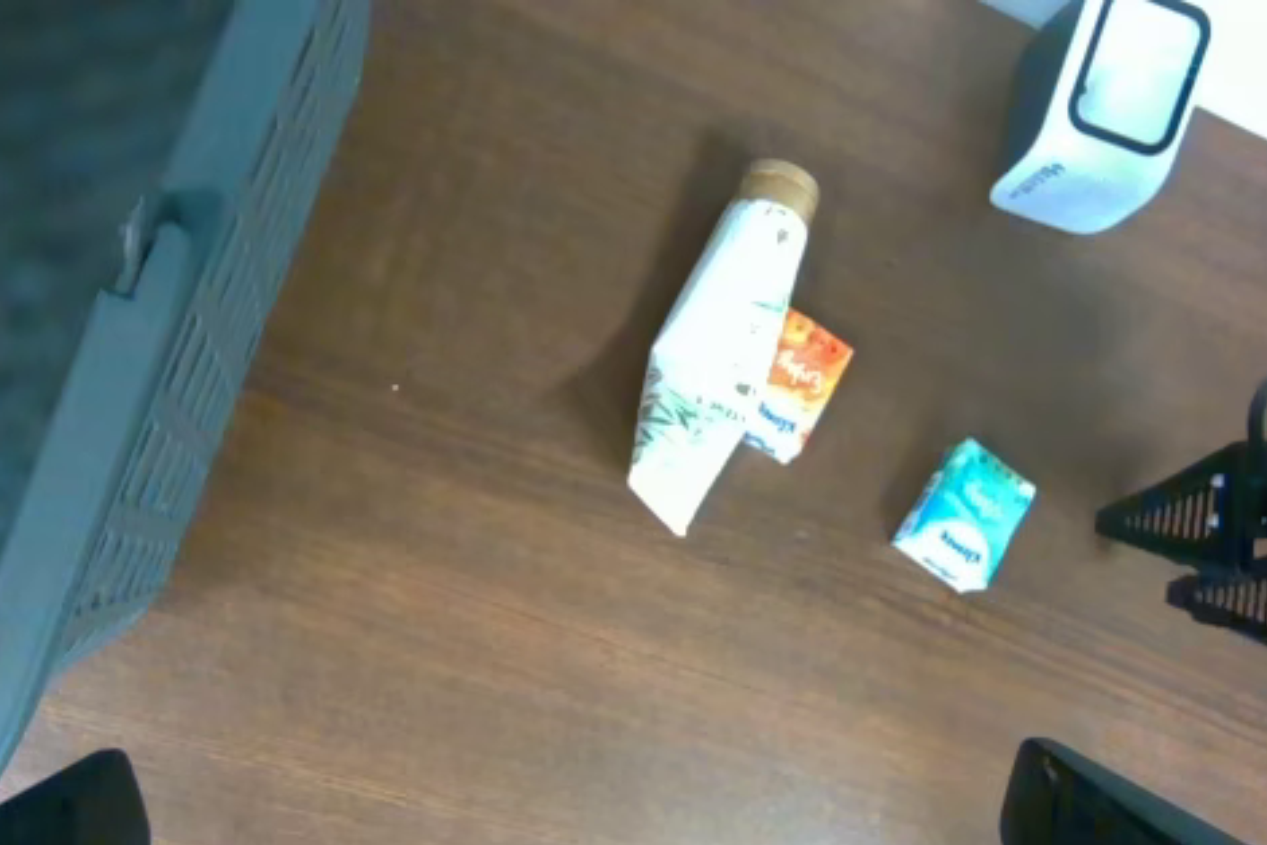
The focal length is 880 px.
Q1. Checking: how far is the teal packet from my camera right now in mm? Reply in plain English.
A1. The estimated depth of the teal packet from the camera is 497 mm.

Q2. What width must the gripper clear to close on the teal packet in mm? Reply in plain English.
A2. To fit around the teal packet, the fingers should spread 55 mm.

